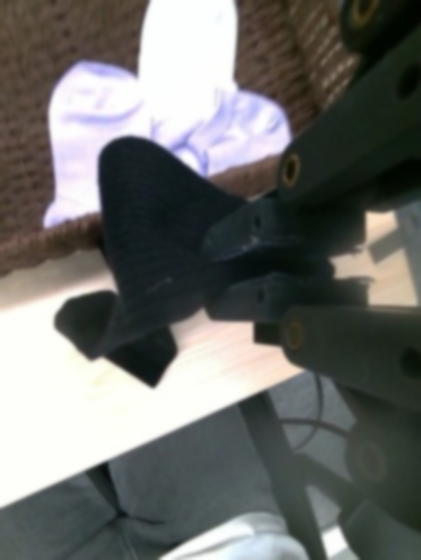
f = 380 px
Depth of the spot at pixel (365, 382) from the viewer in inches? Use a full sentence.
The spot at pixel (365, 382) lies at roughly 2.1 in from the camera.

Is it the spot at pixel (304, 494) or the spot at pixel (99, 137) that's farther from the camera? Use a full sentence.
Of the spot at pixel (304, 494) and the spot at pixel (99, 137), the one farther from the camera is the spot at pixel (304, 494).

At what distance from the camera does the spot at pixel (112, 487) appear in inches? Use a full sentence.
The distance from the camera to the spot at pixel (112, 487) is 18.8 in.

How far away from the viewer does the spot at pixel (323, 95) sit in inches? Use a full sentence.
From the lens, the spot at pixel (323, 95) is about 13.6 in away.

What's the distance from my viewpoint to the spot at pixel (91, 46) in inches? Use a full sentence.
The distance from the camera to the spot at pixel (91, 46) is 12.6 in.

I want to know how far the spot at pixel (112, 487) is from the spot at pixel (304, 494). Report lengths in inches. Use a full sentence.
Between the spot at pixel (112, 487) and the spot at pixel (304, 494), the distance is 11.6 in.

